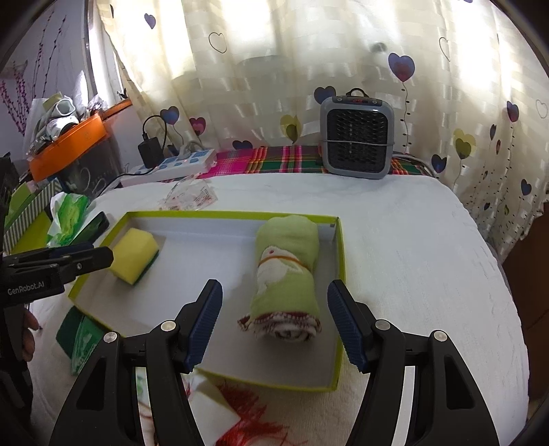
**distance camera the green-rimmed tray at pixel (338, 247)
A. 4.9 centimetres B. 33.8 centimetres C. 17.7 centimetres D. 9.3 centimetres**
C

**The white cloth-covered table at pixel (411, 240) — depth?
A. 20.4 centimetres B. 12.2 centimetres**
A

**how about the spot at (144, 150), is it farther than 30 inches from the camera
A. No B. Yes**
A

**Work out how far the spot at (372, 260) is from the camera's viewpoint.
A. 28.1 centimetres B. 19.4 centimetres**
B

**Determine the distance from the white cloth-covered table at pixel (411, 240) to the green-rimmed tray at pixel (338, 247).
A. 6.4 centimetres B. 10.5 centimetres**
B

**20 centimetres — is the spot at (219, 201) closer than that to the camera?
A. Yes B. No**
B

